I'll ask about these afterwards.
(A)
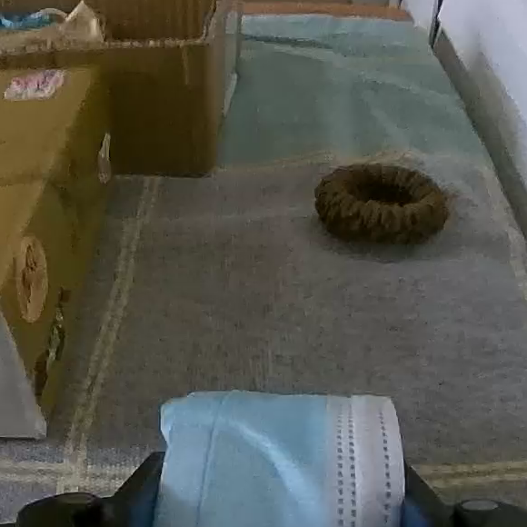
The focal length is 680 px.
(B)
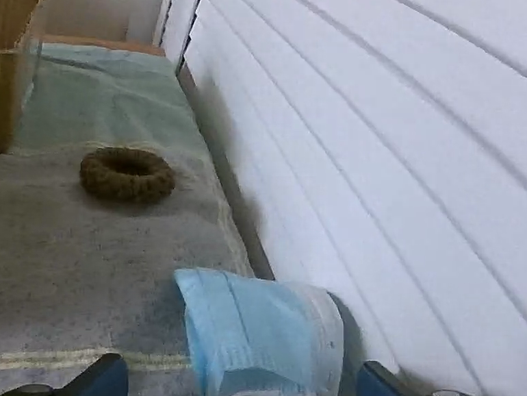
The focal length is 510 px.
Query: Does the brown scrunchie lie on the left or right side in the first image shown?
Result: right
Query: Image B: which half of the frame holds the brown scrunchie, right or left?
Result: left
